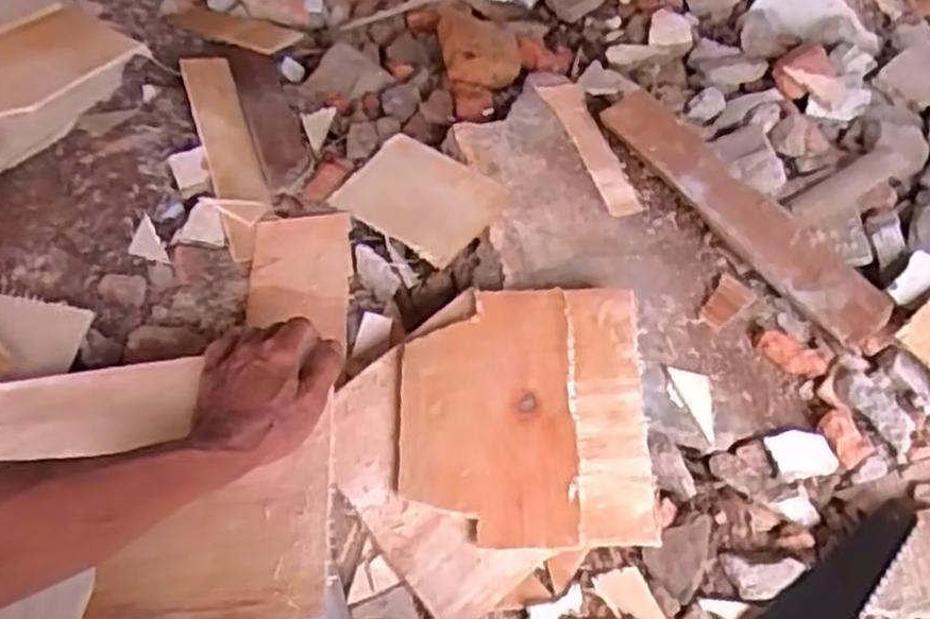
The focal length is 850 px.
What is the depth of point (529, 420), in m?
0.689
